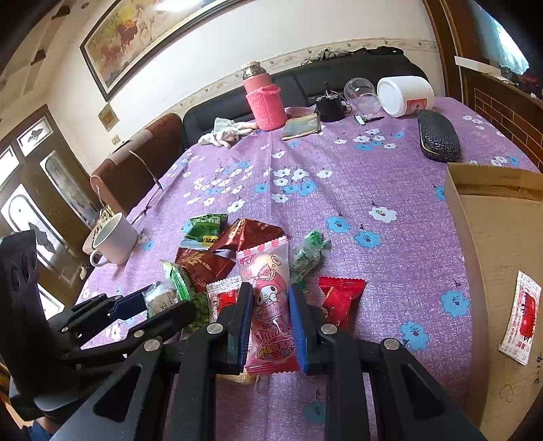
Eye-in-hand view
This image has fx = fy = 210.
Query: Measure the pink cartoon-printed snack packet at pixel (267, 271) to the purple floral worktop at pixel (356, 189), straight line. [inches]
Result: Approximately 6.1 in.
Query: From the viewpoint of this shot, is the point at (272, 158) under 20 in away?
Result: Yes.
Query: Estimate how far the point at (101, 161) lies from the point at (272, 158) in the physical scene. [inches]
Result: Approximately 120.9 in.
